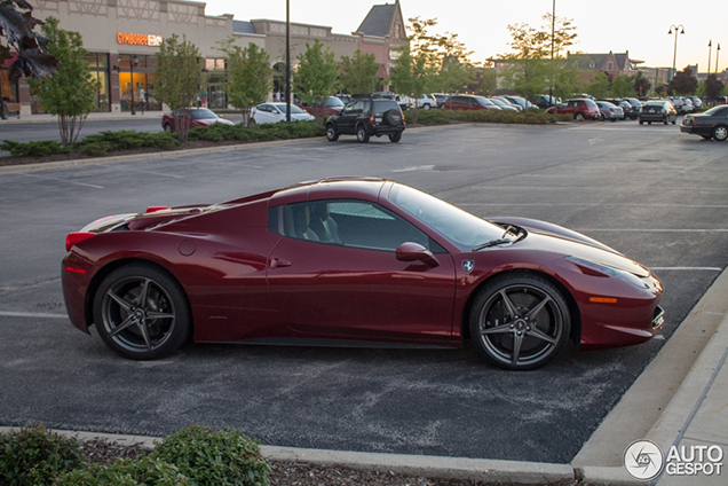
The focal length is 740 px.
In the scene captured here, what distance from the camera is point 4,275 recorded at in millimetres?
8492

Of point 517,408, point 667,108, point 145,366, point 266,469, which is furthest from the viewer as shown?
point 667,108

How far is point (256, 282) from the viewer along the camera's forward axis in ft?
18.1

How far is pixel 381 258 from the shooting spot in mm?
5402

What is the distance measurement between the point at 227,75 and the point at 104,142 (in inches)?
683

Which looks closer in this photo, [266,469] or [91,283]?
[266,469]

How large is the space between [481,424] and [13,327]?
14.3 feet

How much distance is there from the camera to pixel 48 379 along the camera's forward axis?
17.4 feet

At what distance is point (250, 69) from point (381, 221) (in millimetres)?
28903

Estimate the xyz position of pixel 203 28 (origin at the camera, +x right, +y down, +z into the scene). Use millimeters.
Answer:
(-13231, -17656, 60938)

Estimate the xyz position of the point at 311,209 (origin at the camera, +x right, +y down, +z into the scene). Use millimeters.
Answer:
(-401, -260, 5707)

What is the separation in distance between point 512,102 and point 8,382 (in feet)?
203

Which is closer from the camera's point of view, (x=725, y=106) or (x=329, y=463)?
(x=329, y=463)

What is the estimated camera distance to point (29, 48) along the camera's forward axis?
370 centimetres

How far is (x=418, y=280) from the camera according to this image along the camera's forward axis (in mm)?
5312

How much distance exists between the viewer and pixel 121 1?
180ft

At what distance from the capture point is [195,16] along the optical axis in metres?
60.0

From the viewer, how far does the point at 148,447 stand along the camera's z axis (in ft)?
13.5

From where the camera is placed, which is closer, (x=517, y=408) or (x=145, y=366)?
(x=517, y=408)

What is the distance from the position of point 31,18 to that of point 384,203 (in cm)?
267

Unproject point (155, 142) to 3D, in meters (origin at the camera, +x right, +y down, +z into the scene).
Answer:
(-7.13, -3.42, 25.30)

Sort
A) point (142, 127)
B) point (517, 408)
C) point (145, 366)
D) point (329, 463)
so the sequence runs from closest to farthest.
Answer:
point (329, 463), point (517, 408), point (145, 366), point (142, 127)

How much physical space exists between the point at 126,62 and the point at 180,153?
3570cm
